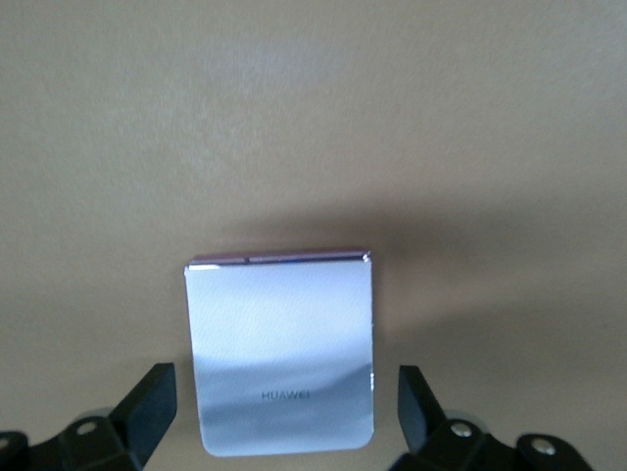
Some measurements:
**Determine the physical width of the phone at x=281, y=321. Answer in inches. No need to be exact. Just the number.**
3

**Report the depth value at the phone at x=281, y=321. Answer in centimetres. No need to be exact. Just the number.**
15

